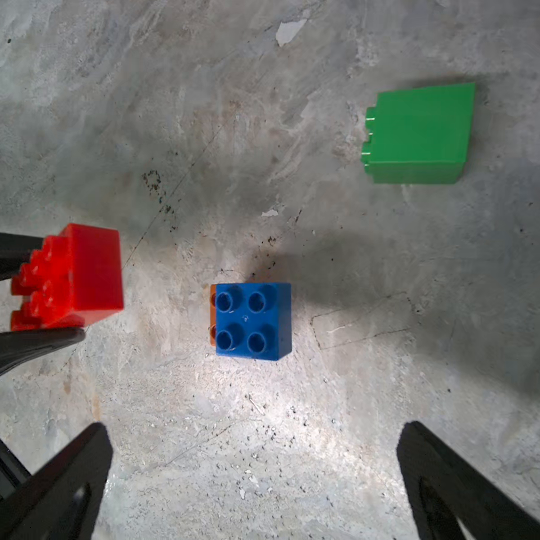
> Relative to the green brick located at 417,124, which way is the blue brick located at 253,306 in the photo: right or left?
Left
> When the green brick located at 417,124 is moved to the blue brick located at 253,306, is the motion up or down in the image?
Down
